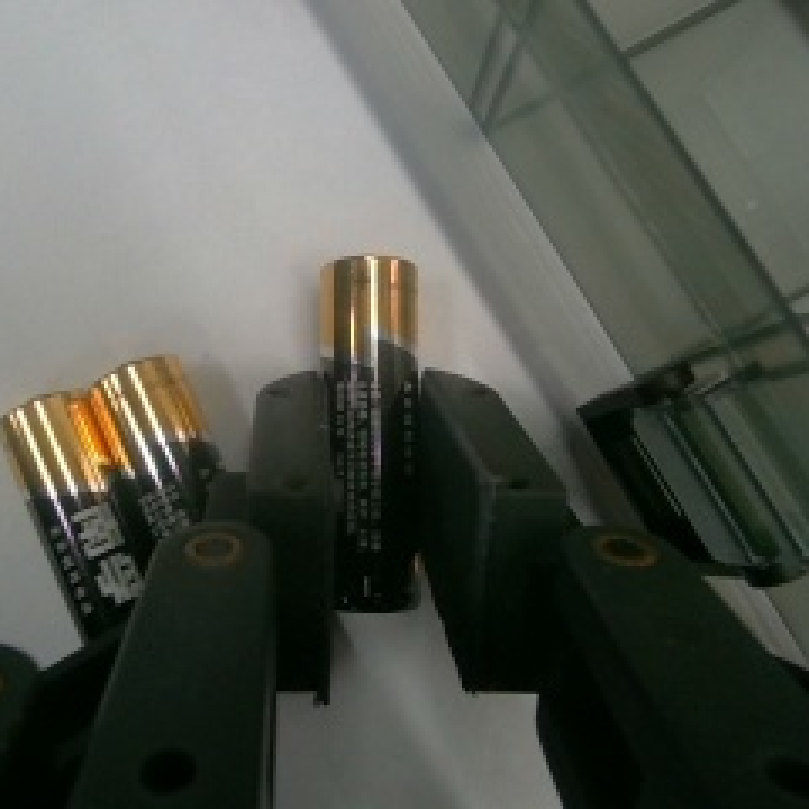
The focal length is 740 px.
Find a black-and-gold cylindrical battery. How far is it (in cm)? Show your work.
Position in the image: (369, 281)
Edges: (369, 257), (369, 611)
Apparent size = 611 - 257 = 354 px
True size ≈ 4.2 cm
Depth = focal length · true size / apparent size = 740 · 4.2 / 354 = 8.8 cm
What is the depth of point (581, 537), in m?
0.070
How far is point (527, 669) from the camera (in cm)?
7.4
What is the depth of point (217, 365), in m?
0.115
